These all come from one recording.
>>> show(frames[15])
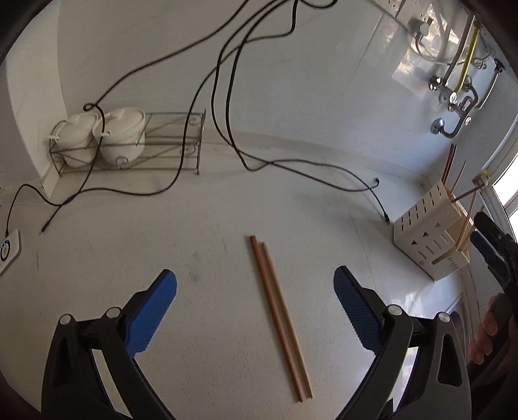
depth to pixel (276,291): 26 cm.
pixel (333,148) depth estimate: 45 cm.
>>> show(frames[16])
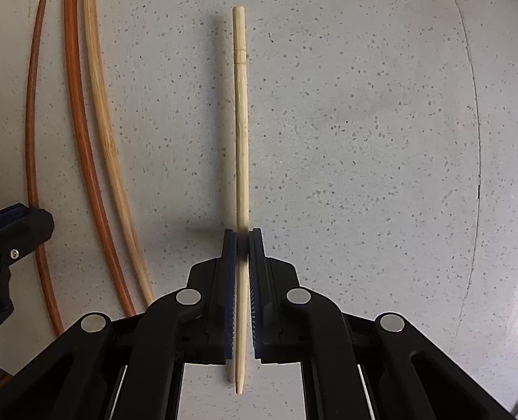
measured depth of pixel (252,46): 12 cm.
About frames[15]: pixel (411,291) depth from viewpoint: 31 cm.
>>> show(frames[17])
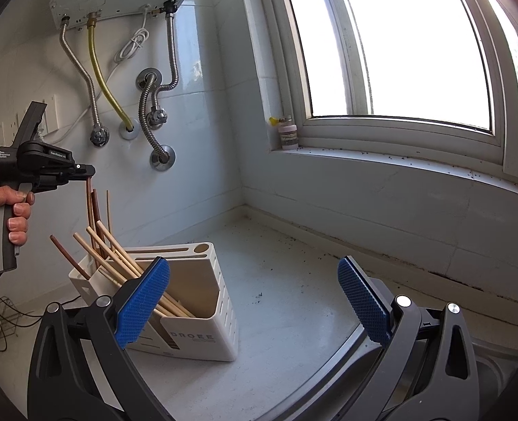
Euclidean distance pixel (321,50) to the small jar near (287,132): 22 cm.
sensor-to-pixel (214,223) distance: 61 cm.
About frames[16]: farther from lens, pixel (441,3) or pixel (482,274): Pixel (482,274).
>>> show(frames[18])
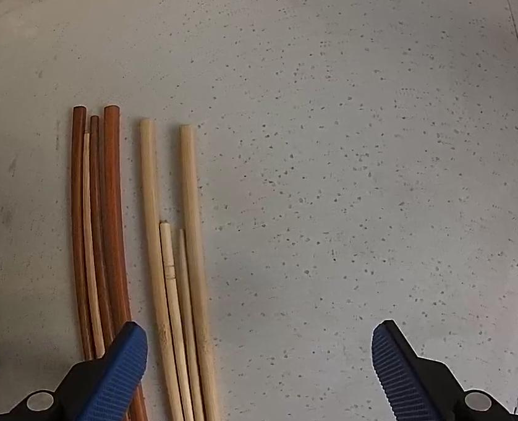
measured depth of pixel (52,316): 19 cm.
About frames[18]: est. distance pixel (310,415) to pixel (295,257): 8 cm.
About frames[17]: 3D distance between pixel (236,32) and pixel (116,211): 55 cm.
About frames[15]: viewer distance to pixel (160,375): 16 cm.
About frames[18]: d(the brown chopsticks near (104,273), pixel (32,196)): 7 cm.
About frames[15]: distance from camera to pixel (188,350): 19 cm.
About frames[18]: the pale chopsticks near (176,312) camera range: 17 cm.
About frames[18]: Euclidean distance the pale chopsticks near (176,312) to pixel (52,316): 9 cm.
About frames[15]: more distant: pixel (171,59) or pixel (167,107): Pixel (167,107).
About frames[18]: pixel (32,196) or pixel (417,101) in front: Pixel (417,101).
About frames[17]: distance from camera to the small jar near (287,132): 45 cm.
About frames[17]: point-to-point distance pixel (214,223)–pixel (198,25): 60 cm.
